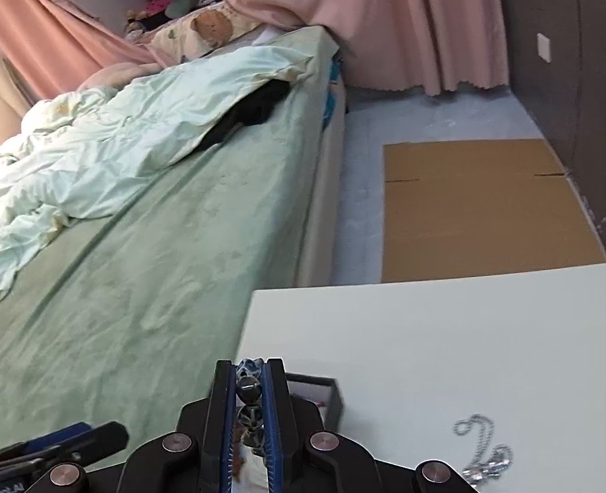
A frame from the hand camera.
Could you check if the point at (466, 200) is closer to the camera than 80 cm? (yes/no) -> no
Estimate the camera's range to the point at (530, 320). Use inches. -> 11.9 in
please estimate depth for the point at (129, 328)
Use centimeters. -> 43.1 cm
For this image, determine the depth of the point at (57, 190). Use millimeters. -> 694 mm
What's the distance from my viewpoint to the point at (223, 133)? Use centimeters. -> 73.4 cm
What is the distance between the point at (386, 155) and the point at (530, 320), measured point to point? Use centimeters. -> 110.3 cm
